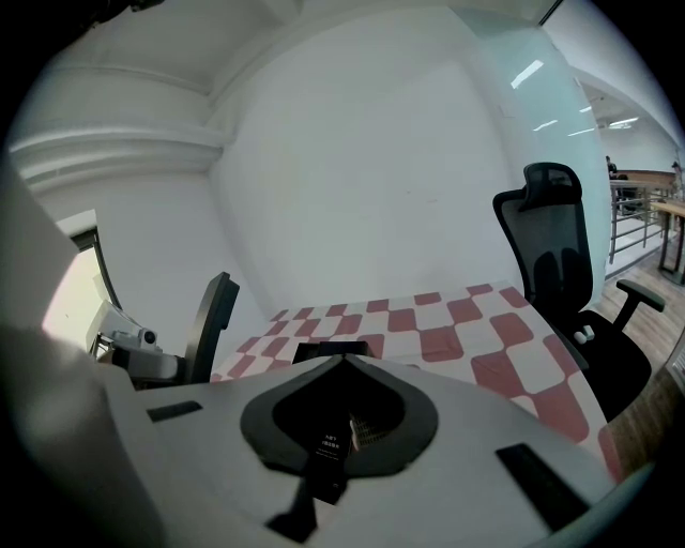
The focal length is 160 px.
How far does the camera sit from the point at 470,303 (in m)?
0.321

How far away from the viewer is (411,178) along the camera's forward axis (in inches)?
31.28

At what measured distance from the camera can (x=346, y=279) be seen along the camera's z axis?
1.150m

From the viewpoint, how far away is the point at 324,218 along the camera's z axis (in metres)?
1.027

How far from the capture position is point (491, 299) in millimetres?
298

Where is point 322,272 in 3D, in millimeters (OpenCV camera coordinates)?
(-162, -14, 1183)

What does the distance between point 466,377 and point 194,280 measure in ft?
5.298

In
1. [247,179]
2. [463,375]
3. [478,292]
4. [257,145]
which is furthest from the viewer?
[247,179]

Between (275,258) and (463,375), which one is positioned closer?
(463,375)

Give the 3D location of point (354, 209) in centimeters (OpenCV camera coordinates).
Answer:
(6.3, -40.1, 95.3)

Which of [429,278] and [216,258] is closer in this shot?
[429,278]

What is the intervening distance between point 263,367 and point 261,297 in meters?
1.299

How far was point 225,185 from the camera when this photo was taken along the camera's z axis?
3.727 ft

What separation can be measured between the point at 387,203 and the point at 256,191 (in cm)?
98.1

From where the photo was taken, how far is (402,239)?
937 mm

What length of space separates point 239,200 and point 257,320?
114.3cm

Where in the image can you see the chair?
(562, 257)

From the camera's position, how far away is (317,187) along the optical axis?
959 millimetres
